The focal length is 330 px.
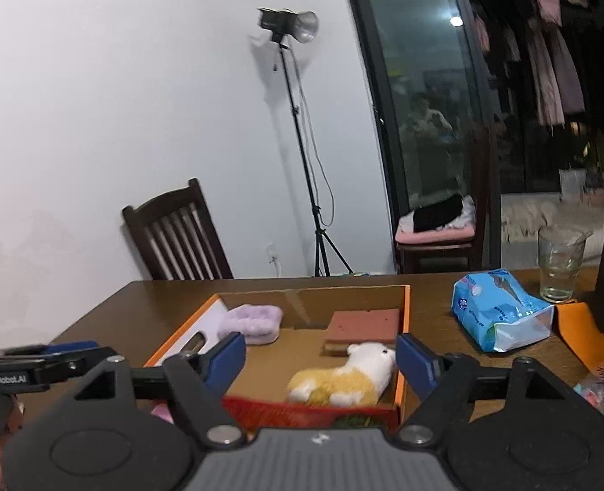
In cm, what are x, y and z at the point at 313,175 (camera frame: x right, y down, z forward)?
(6.4, -40.6, 185.3)

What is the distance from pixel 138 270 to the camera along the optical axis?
986 millimetres

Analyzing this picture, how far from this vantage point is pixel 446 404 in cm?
6.2

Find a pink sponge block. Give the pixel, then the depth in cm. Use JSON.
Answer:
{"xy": [362, 324], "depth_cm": 42.8}

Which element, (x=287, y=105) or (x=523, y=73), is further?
(x=523, y=73)

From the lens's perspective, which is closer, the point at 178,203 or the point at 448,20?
the point at 178,203

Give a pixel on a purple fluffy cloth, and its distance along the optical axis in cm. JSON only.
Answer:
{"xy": [253, 322], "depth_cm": 48.9}

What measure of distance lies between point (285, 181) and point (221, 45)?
0.896 m

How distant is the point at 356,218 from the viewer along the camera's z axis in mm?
1898

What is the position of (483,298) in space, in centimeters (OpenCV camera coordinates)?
(23.6, 6.7, 37.4)

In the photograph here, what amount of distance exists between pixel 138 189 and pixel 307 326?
81.2cm

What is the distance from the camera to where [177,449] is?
45mm

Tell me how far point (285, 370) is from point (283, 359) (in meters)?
0.024

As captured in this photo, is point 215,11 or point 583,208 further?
point 583,208

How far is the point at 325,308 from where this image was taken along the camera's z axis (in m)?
0.486

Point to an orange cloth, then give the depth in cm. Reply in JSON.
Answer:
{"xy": [584, 331], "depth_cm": 29.8}

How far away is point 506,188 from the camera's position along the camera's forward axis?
2.826 metres

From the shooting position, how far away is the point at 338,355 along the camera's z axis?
1.378 feet

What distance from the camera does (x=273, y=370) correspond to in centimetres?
42.3

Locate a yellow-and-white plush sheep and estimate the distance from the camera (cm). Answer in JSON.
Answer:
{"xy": [343, 379], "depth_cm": 30.9}

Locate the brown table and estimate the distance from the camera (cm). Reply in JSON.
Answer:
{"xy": [115, 318], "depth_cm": 70.9}

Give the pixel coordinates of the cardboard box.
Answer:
(402, 309)

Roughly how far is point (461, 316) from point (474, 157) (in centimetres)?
123.4
